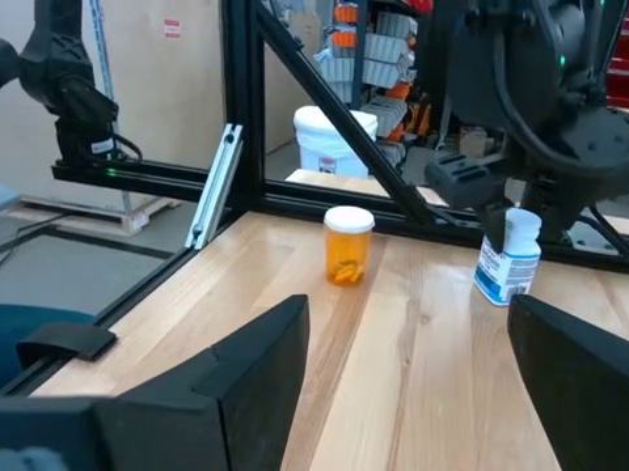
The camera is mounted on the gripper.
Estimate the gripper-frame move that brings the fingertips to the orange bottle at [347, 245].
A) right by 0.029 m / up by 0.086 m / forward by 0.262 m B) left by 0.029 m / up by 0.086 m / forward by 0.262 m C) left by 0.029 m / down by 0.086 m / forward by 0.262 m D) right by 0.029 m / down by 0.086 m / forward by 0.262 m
C)
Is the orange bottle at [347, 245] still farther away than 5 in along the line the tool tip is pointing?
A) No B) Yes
B)
